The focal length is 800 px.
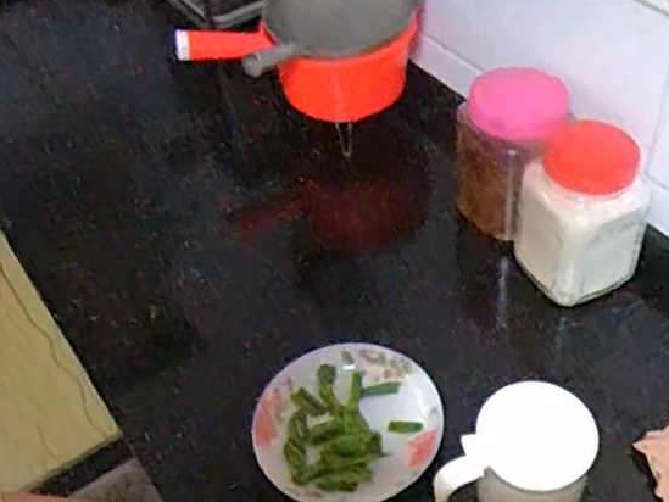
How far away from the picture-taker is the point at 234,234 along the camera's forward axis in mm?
1270

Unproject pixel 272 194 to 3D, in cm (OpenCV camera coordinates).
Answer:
(-9.3, -8.7, 124.3)

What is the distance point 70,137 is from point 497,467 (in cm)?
88.8

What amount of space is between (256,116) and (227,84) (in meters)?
0.066

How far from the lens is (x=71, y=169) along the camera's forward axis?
49.28 inches

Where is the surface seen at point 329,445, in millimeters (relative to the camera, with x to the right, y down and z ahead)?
(-3, 185, 764)

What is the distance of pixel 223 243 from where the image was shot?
1.277 m

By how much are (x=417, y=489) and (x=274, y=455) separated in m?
0.142

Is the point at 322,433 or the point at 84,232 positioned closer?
the point at 322,433

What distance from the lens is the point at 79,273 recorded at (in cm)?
125.4

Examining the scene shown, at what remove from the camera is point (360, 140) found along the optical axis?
114.0 cm

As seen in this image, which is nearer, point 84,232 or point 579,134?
point 579,134

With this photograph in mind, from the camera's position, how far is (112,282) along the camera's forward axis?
1.282 metres

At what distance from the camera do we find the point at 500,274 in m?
0.971

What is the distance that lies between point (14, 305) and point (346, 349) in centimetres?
65.6

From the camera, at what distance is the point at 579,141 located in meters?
0.811

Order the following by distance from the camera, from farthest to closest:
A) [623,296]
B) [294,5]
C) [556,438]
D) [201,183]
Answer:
[201,183], [294,5], [623,296], [556,438]

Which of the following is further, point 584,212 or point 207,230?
point 207,230

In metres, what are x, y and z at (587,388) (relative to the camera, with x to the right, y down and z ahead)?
(0.286, 0.155, 0.881)

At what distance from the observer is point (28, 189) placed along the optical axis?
1212mm

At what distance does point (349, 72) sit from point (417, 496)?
1.812 feet

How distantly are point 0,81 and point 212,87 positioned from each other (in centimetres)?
44.4

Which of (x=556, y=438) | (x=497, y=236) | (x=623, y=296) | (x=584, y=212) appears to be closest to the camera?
(x=556, y=438)
